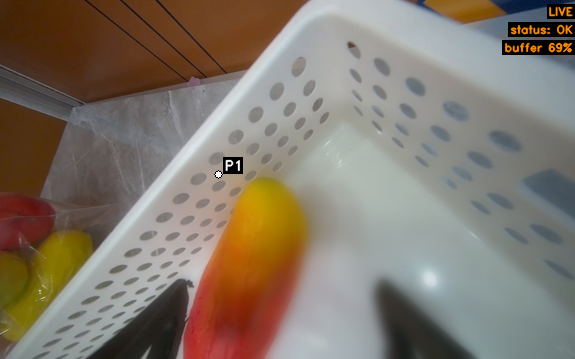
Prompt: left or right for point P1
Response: left

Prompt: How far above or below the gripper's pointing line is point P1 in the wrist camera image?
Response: up by 3.9 cm

